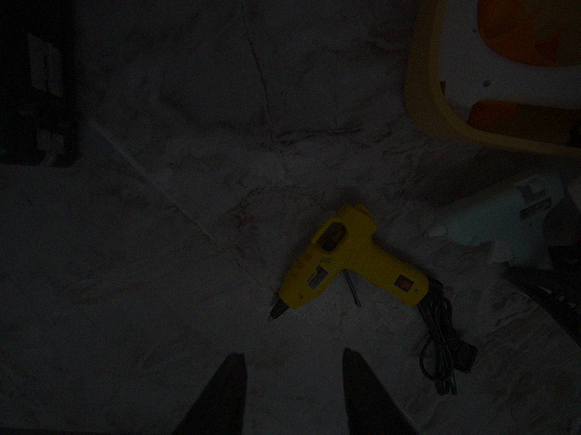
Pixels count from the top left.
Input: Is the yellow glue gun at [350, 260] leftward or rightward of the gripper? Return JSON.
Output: {"result": "right"}
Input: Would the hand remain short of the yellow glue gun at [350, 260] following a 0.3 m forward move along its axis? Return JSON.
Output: {"result": false}
